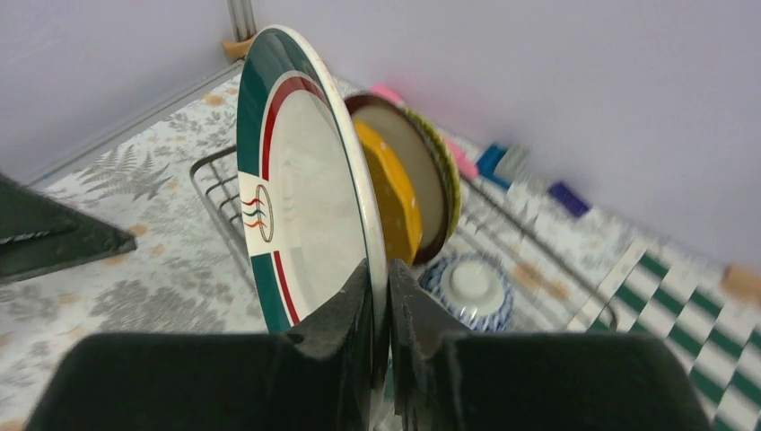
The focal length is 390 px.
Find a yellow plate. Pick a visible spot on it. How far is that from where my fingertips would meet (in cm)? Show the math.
Where the fingertips would meet: at (382, 267), depth: about 14.9 cm
Yellow plate: at (392, 186), depth: about 34.5 cm
Forward = object depth - fingertip depth = 34.5 - 14.9 = 19.6 cm
Right of the fingertips: about 0.8 cm
Down from the fingertips: about -4.8 cm
Straight-line distance = sqrt(forward^2 + right^2 + down^2) = sqrt(19.6^2 + 0.8^2 + (-4.8)^2) = 20.2 cm
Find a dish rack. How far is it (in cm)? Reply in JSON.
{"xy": [546, 310], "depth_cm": 48.5}
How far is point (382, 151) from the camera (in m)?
0.348
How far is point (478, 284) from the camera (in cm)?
40.9
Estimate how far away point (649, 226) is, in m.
0.575
